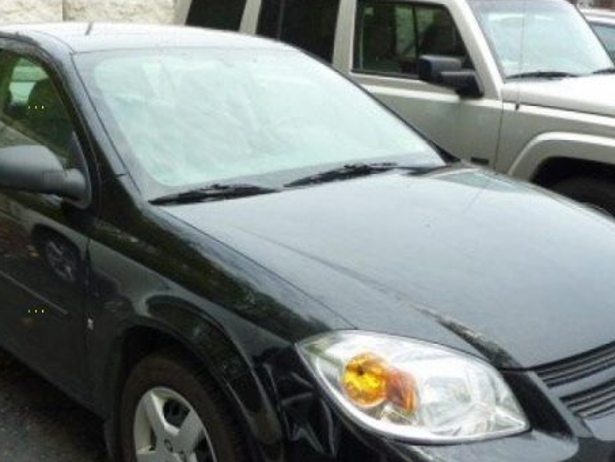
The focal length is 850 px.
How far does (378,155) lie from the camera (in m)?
3.51

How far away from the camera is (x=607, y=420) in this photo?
2239mm

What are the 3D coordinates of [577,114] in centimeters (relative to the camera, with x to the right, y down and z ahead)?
(157, -67, 497)

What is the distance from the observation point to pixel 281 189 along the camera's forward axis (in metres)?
3.02

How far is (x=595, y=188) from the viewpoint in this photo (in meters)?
4.91

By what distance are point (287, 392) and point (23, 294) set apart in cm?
148

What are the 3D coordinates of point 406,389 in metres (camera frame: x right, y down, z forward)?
(0.25, 0.39, 2.12)

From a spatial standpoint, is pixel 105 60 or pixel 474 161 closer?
pixel 105 60

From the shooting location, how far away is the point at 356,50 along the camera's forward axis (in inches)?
236

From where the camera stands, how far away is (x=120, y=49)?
343 centimetres

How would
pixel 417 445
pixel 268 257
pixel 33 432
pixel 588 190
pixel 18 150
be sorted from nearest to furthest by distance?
pixel 417 445, pixel 268 257, pixel 18 150, pixel 33 432, pixel 588 190

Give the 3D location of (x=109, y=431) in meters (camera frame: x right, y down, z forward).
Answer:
(-0.67, 0.68, 2.88)

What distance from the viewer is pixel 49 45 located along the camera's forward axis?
3413mm

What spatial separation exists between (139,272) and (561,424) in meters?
1.31

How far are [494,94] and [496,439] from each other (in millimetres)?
3526

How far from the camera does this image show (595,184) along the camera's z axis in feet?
16.1

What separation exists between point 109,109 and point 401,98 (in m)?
2.95

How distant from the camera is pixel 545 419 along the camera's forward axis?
2.16 m

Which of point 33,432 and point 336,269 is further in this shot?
point 33,432

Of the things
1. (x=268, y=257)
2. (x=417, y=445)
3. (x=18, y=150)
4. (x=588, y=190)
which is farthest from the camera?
(x=588, y=190)

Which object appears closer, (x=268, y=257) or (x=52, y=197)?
(x=268, y=257)

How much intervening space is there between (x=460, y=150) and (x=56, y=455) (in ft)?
10.5

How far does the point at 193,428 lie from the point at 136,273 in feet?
1.68
